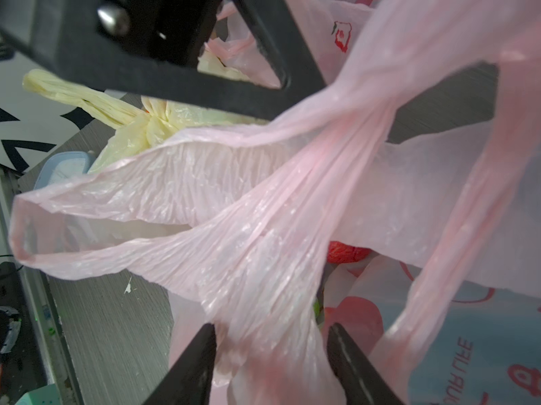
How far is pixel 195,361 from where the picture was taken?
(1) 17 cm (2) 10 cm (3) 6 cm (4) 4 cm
(3) 6 cm
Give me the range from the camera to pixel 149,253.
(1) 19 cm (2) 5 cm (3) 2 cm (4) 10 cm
(4) 10 cm
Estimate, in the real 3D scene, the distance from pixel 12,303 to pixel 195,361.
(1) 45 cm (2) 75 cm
(1) 45 cm
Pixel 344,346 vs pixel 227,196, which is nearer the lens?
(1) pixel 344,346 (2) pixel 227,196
(1) pixel 344,346
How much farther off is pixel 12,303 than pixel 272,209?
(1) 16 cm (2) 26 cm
(2) 26 cm
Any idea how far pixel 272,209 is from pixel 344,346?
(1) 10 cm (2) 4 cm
(2) 4 cm
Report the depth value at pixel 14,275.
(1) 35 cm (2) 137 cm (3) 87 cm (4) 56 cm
(1) 35 cm
